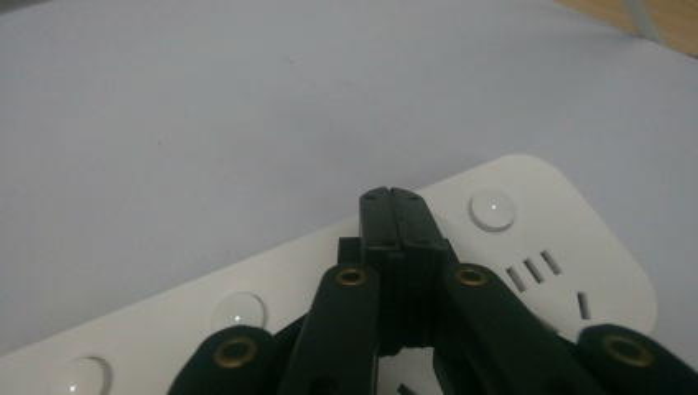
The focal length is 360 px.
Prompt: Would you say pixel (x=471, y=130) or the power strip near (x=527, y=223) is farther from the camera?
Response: pixel (x=471, y=130)

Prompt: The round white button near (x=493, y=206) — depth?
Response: approx. 4.7 in

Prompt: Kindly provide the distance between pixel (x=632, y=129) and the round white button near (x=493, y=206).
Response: approx. 4.6 in

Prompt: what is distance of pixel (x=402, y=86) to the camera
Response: approx. 7.5 in

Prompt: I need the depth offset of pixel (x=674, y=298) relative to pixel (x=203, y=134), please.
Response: approx. -1.5 in

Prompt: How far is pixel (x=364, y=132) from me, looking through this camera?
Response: approx. 6.9 in

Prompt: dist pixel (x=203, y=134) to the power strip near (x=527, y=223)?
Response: approx. 5.8 in

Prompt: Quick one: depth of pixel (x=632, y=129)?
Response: approx. 7.0 in

